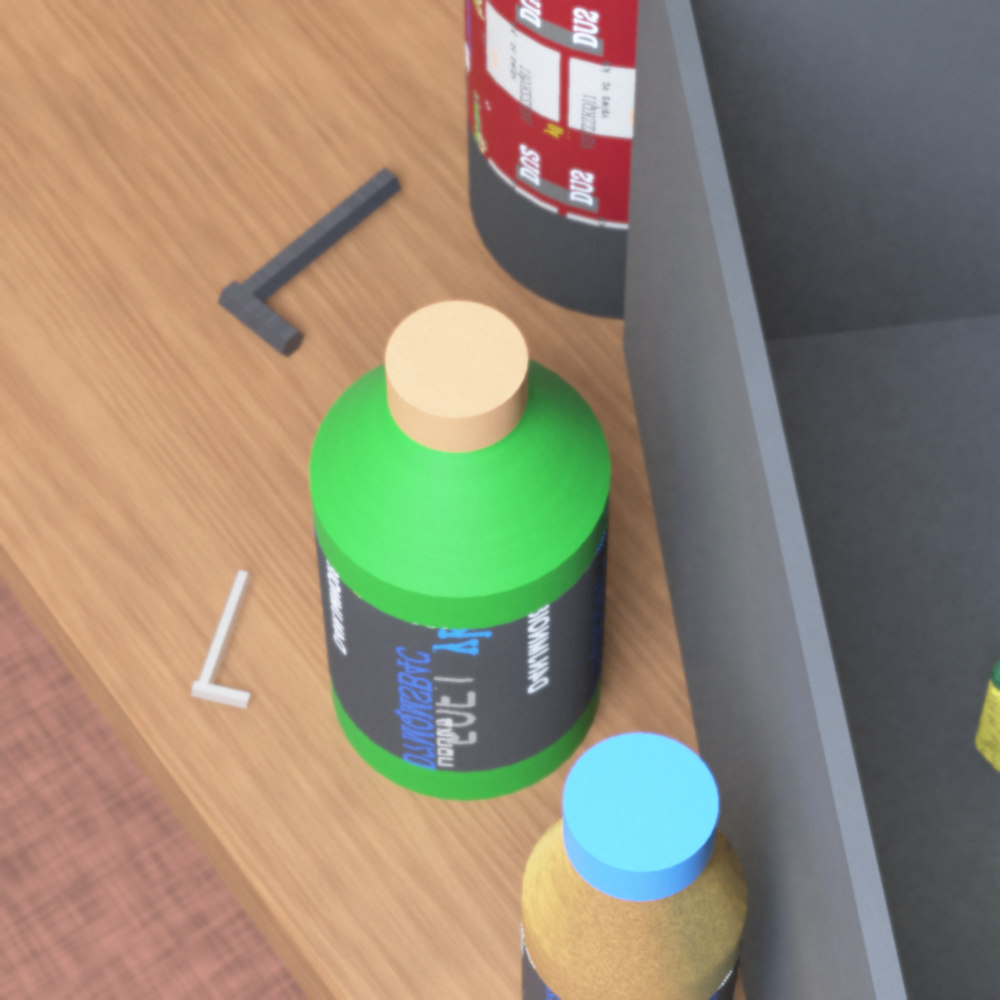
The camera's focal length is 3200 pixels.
Prompt: Quick one: depth of the hex key at (220, 648), in inches? Tell me briefly.
Response: About 31.1 in from the camera.

Prompt: The bottle at (634, 883) and the hex key at (220, 648): distance, in inches? Tell me briefly.
Response: Roughly 7.9 in.

Prompt: Tell me how far into the scene the bottle at (634, 883) sits, measured from the camera. Answer in inches. Tell me briefly.
Response: 24.2 in, roughly.

Prompt: I want to know how far the spot at pixel (618, 584) is from the camera. Answer in inches. Answer in a sentence.
Response: I'd say 31.6 in.

Prompt: Distance of the spot at pixel (983, 495) from the lens, in inches? Tell me briefly.
Response: Somewhere near 32.0 in.

Prompt: Work out how far the spot at pixel (678, 757) is from the camera's viewpoint. Answer in inches. Tell me briefly.
Response: Maybe 24.6 in.

